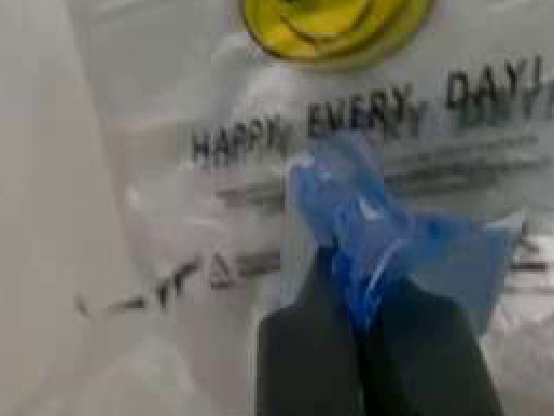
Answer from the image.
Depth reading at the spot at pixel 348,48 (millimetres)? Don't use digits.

Three hundred ninety-three millimetres

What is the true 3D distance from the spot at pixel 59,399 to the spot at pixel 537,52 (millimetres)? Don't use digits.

Four hundred fifty-five millimetres

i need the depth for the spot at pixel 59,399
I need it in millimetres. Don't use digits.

Six hundred twelve millimetres

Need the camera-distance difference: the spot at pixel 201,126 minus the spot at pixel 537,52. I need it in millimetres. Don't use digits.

Ninety-six millimetres

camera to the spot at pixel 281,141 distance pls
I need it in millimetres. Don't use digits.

Four hundred twenty-one millimetres

